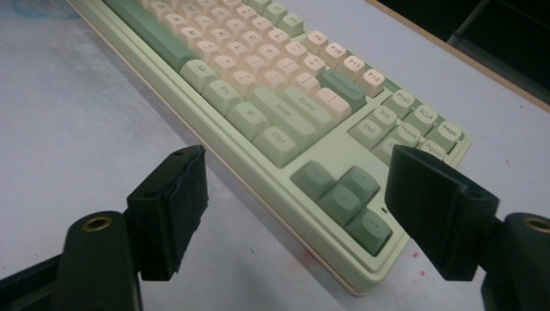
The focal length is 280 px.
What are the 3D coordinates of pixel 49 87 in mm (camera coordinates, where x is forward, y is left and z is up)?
(175, 140, 42)

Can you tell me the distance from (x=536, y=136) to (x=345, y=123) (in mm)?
268

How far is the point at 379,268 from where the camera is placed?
133 millimetres

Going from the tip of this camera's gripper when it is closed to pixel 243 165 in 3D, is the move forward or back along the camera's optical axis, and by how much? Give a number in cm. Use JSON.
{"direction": "forward", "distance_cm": 4.5}

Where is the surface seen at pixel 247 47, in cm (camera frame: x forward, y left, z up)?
(21.2, 2.1, 8.1)

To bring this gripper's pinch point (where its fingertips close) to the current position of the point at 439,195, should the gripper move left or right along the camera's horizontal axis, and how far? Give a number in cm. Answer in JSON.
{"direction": "right", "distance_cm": 3.6}

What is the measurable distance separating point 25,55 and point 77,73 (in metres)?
0.035

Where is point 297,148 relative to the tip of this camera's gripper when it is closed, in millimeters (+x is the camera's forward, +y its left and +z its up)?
(49, -4, 11)

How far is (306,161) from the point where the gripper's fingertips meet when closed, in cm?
5.1

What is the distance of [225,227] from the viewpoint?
148 millimetres

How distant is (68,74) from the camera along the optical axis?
7.29 inches

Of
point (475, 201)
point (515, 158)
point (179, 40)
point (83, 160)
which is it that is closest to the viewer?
point (475, 201)

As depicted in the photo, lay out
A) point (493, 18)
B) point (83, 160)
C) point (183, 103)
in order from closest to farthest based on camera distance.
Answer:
point (83, 160) → point (183, 103) → point (493, 18)

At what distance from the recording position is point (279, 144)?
0.512 feet

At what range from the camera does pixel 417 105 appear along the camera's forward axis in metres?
0.216

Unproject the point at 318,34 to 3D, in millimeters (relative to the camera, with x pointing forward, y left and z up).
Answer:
(231, -36, 100)

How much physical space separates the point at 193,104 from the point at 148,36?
2.62 inches

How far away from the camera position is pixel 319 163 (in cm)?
15.6

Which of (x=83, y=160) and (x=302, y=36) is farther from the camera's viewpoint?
(x=302, y=36)

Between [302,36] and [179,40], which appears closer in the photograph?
[179,40]

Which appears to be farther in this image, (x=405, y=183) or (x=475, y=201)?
(x=405, y=183)

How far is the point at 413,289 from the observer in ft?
0.508

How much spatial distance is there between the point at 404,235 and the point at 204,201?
109 mm

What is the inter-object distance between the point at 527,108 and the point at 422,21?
1.399 metres

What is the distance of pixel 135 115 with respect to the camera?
7.03 inches

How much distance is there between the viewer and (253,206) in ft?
0.528

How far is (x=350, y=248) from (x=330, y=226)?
0.046 ft
